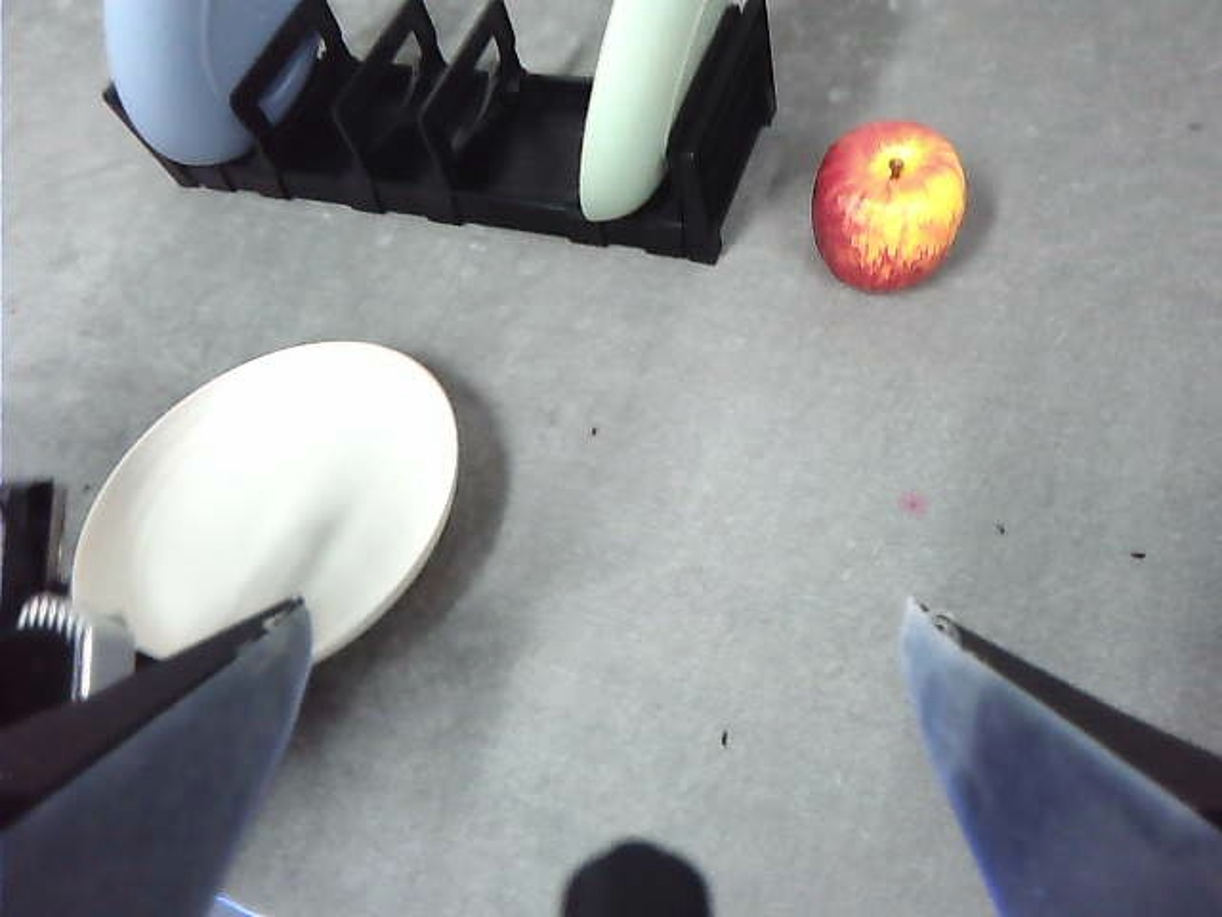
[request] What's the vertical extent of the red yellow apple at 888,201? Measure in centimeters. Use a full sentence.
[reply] In this pose, the height of the red yellow apple at 888,201 is 6.4 centimeters.
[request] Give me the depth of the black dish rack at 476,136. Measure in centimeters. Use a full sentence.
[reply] In this image, the depth of the black dish rack at 476,136 is roughly 52.9 centimeters.
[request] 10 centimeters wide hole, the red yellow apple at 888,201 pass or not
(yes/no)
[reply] yes
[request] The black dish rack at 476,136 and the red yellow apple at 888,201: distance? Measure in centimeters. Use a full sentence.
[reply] The black dish rack at 476,136 and the red yellow apple at 888,201 are 26.6 centimeters apart.
